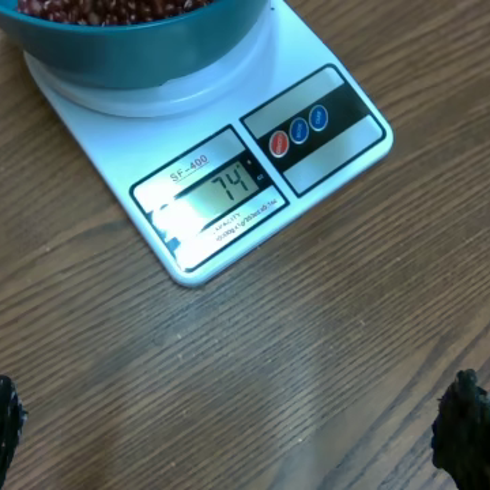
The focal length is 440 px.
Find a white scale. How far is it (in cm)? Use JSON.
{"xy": [222, 149], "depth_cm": 24.2}
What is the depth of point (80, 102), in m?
0.239
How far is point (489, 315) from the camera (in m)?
0.243
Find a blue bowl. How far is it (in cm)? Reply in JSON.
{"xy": [116, 56], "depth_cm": 18.3}
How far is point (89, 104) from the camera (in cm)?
23.7
